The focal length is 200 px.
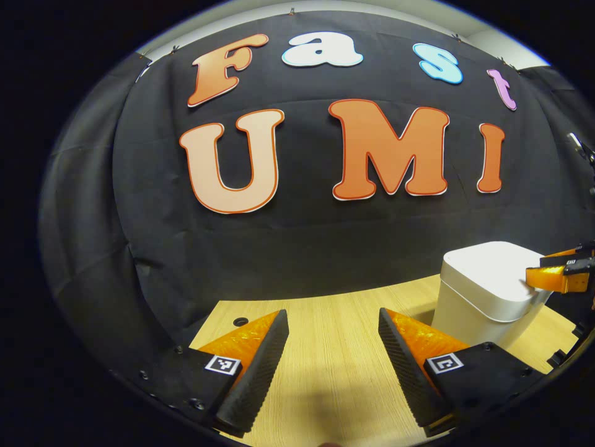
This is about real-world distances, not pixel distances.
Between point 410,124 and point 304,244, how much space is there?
20.13 inches

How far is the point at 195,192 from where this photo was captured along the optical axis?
0.539m

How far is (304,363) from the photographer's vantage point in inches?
16.31

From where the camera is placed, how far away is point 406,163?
471 mm

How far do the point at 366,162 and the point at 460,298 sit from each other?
1.393ft

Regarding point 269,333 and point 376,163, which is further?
point 376,163

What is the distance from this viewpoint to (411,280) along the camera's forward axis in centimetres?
63.8

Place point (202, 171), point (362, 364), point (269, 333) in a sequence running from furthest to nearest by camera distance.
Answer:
point (202, 171) > point (362, 364) > point (269, 333)

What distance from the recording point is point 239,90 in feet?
1.411

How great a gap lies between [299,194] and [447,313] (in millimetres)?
479

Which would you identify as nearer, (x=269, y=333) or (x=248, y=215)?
(x=269, y=333)

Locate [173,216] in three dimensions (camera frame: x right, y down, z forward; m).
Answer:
(-0.406, -0.026, 0.554)

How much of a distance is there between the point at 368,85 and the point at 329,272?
0.667 meters

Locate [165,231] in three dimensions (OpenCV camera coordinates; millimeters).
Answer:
(-427, 27, 536)

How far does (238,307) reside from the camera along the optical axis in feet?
2.245

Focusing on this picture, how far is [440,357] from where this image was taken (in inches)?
2.00

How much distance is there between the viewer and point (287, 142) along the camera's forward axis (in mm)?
477

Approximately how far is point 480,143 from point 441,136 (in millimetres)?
191

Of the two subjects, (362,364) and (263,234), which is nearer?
(362,364)

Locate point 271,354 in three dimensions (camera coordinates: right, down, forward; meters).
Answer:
(-0.020, 0.086, 0.093)

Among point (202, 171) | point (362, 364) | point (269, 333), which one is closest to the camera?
point (269, 333)

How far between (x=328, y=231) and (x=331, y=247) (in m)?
0.059

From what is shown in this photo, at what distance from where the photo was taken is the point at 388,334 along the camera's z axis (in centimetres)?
10.1
